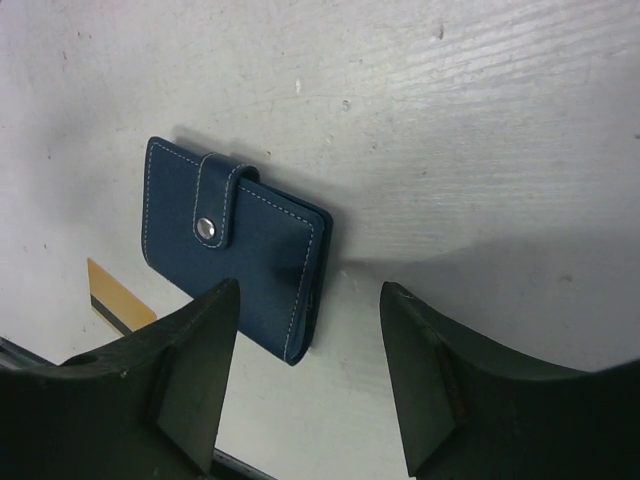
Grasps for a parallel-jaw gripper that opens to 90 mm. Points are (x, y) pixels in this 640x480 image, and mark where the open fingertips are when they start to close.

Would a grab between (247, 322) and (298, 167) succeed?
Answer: Yes

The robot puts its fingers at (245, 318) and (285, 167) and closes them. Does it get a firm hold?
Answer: Yes

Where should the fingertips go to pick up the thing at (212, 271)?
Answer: [[200, 133], [203, 293]]

